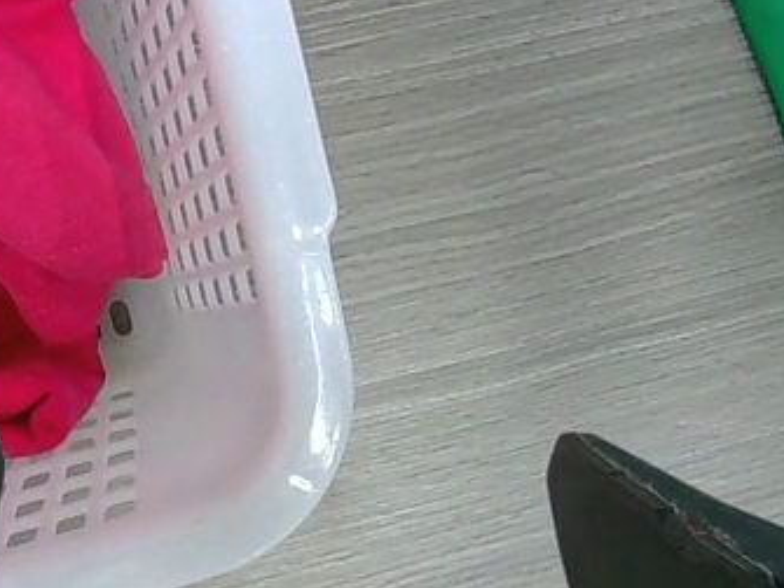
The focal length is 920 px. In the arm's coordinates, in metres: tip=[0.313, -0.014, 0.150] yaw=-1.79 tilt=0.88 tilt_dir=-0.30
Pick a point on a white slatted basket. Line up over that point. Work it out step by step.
White slatted basket: pixel (258, 305)
Going straight down, the gripper lands at: (270, 425)
Error right in the image ≈ -0.001 m
Error up in the image ≈ 0.023 m
Image right, in the arm's axes = (cos(yaw), sin(yaw)) = (cos(-1.79), sin(-1.79)) = (-0.217, -0.976)
Image up, in the arm's axes = (-sin(yaw), cos(yaw)) = (0.976, -0.217)
Move = error right * image right + error up * image up = -0.001 * (-0.217, -0.976) + 0.023 * (0.976, -0.217) = (0.023, -0.004) m
Goal = tip + move = (0.313, -0.014) + (0.023, -0.004) = (0.336, -0.018) m
Distance to move = sqrt(0.023^2 + (-0.004)^2) = 0.023 m
Lined up before the move (within 0.02 m)? 0.023 >= 0.02, so no
